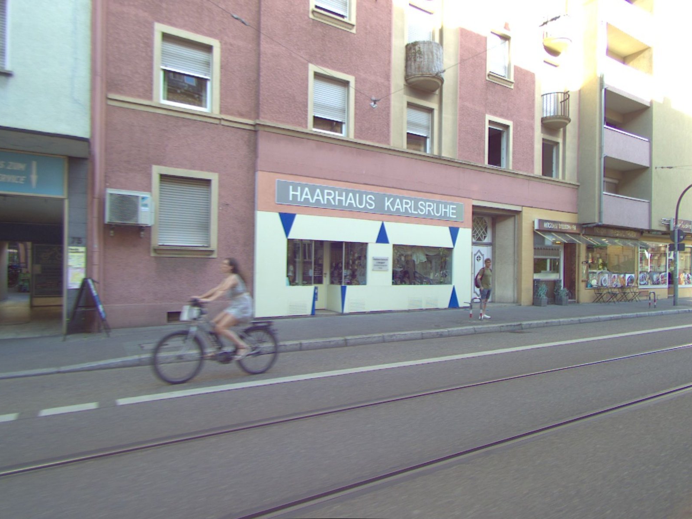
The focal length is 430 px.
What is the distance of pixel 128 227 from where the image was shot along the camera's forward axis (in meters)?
9.55

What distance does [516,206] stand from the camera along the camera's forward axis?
54.5 feet

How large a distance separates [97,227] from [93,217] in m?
0.23

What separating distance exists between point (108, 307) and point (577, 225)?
17756 mm

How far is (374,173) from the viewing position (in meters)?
13.0

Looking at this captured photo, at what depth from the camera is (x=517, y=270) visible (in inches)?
658

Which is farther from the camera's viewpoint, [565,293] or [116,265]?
[565,293]

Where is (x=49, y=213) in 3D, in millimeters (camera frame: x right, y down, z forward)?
(-8984, -1345, 12769)

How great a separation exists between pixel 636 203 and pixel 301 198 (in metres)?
17.2

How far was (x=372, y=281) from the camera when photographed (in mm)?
12909

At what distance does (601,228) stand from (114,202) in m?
19.5

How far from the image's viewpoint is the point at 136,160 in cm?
963

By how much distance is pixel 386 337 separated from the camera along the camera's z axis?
960 centimetres

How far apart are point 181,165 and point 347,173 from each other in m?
4.63

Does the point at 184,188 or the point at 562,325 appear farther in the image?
the point at 562,325

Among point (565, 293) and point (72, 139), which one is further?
point (565, 293)

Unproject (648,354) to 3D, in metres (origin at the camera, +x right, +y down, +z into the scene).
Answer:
(5.24, 1.58, 7.45)

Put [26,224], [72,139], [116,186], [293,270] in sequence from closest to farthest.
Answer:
[72,139]
[116,186]
[26,224]
[293,270]

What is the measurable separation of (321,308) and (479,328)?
446 centimetres

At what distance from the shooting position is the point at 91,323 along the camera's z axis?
352 inches

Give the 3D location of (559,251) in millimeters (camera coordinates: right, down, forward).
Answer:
(9431, -344, 18922)

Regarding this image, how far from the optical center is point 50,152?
8.62 m

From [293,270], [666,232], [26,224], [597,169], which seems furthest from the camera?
[293,270]
